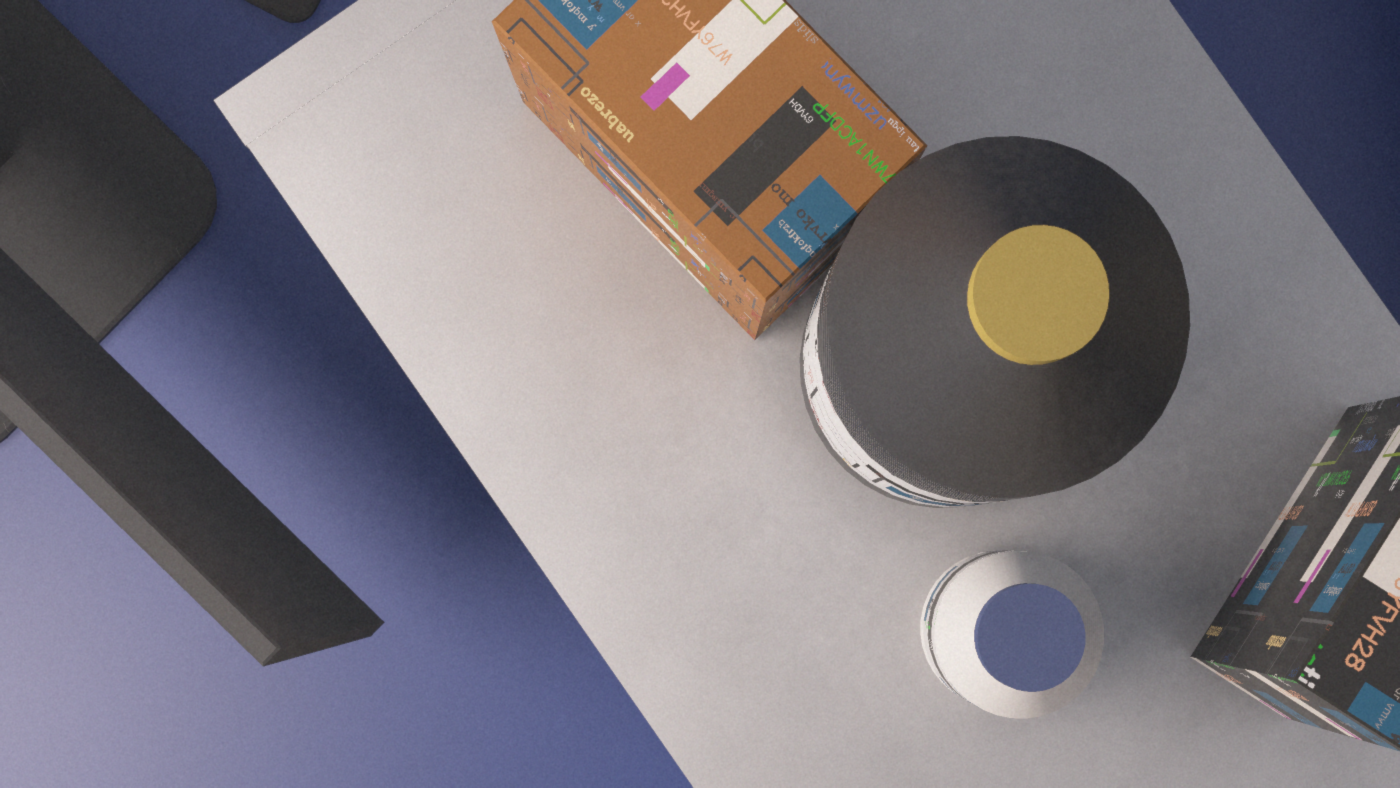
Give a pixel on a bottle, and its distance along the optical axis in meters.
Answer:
[1012, 632], 0.970 meters

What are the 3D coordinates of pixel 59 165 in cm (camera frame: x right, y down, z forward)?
(-27.6, -9.8, 150.5)

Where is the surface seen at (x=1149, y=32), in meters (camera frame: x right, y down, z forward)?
(0.139, -0.112, 1.085)

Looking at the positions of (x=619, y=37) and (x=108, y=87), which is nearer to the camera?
(x=619, y=37)

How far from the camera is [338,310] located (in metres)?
1.513

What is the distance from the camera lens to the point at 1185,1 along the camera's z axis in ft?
4.984

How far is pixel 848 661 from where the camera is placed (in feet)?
3.532

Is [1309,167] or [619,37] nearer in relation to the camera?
[619,37]

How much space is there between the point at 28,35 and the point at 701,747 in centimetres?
58.3

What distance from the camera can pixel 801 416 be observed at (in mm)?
1080

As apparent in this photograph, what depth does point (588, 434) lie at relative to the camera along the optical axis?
1.080 meters

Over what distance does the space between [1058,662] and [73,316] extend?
2.156ft

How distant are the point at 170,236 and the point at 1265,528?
0.596 m

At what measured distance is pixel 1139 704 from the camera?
1.076 meters

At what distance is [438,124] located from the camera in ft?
3.555

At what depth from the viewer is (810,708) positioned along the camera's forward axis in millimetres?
1076

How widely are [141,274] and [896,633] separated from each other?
537 mm

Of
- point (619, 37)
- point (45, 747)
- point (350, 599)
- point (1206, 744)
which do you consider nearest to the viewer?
point (619, 37)
